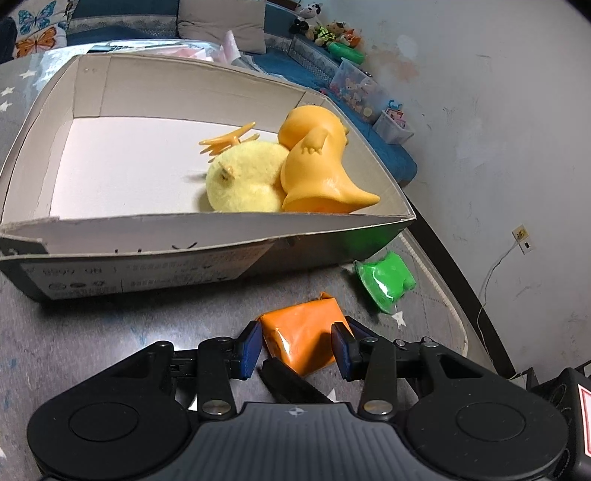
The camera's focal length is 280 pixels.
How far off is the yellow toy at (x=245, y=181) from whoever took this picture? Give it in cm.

Roughly 17.2 centimeters.

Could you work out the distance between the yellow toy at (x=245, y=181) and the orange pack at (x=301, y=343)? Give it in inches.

Roughly 4.1 inches.

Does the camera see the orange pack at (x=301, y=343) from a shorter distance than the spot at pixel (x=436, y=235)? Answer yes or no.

Yes.

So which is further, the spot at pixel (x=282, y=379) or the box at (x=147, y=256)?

The spot at pixel (x=282, y=379).

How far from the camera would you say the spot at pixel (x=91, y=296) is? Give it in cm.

Roughly 12.9 centimeters.

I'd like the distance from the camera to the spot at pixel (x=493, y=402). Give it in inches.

Roughly 1.8 inches.

